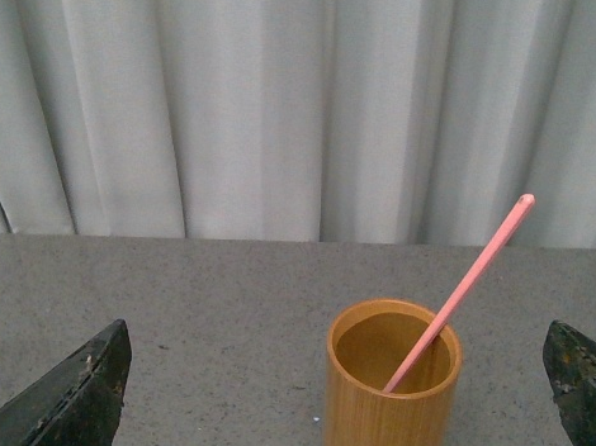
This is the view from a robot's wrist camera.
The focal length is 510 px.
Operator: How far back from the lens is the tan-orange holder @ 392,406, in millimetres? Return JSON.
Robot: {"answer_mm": 284}
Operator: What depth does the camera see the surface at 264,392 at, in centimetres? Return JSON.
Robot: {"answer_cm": 43.7}
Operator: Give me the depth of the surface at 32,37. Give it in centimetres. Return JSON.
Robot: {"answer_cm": 53.9}
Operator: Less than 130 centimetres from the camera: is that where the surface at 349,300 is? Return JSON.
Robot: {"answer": true}
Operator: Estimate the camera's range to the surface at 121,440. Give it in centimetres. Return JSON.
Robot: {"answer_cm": 39.4}
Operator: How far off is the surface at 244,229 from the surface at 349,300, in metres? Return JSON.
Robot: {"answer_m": 0.172}
